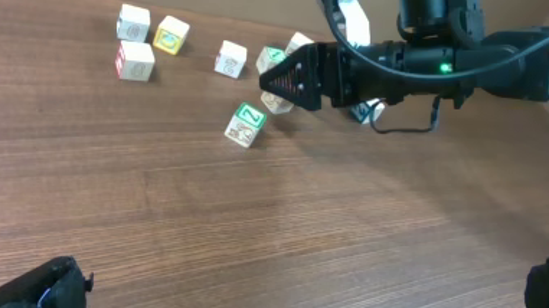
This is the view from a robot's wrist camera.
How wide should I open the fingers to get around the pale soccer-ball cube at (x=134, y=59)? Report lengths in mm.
37 millimetres

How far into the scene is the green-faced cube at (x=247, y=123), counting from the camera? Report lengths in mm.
484 millimetres

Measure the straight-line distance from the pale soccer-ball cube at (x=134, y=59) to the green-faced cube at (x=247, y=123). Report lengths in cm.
13.0 centimetres

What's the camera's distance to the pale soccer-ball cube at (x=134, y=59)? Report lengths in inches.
18.6 inches

